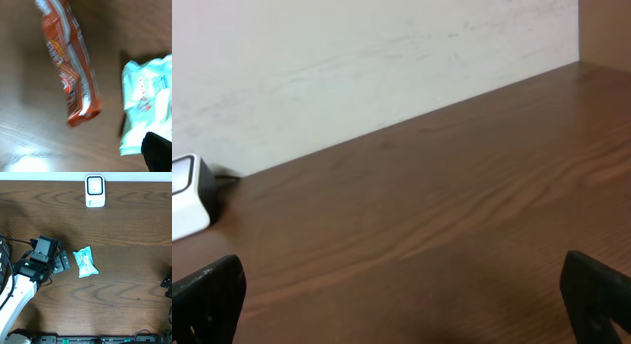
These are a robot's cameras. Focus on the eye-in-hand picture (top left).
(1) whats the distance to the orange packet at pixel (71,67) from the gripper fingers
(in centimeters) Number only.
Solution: 10.1
